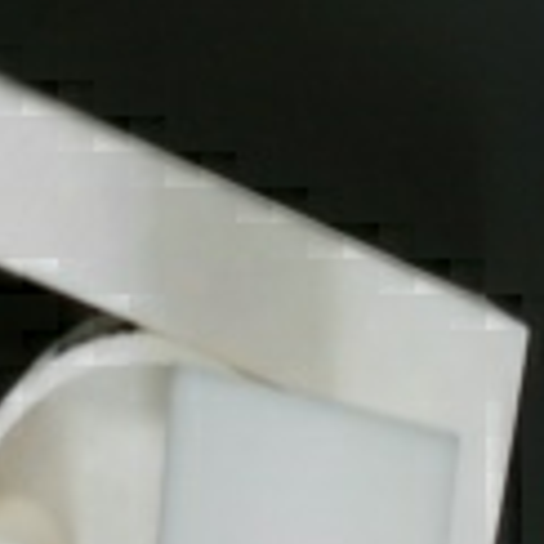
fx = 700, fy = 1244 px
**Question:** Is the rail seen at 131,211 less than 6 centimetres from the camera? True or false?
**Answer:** False

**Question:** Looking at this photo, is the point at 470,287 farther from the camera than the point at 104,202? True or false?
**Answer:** True

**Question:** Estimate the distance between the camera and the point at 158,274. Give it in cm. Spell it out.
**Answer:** Fifteen centimetres

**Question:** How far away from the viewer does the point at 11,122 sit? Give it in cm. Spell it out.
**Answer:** Fifteen centimetres

